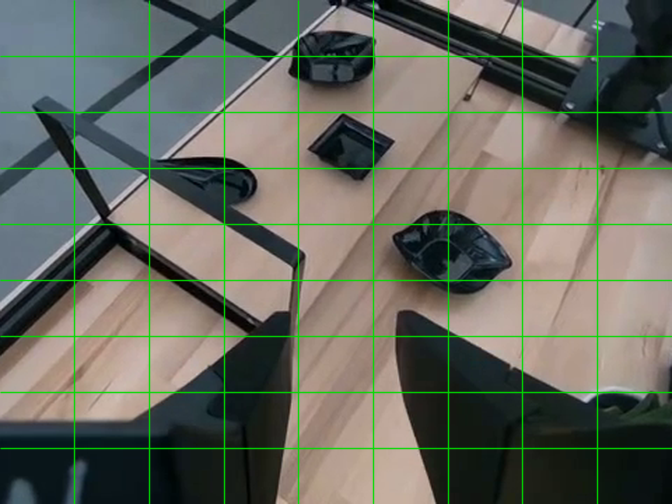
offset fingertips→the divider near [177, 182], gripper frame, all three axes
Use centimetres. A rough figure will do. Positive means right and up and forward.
[-8, +1, +16]
